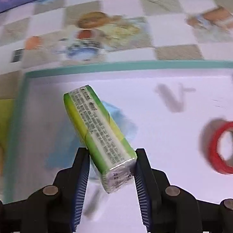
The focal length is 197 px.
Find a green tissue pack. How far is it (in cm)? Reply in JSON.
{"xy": [100, 136], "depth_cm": 11.1}
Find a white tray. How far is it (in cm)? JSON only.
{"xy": [189, 68], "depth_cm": 21.7}
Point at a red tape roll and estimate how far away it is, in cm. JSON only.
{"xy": [230, 146], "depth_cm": 18.8}
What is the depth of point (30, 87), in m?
0.246
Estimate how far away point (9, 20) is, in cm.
34.0
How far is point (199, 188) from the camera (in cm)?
17.8
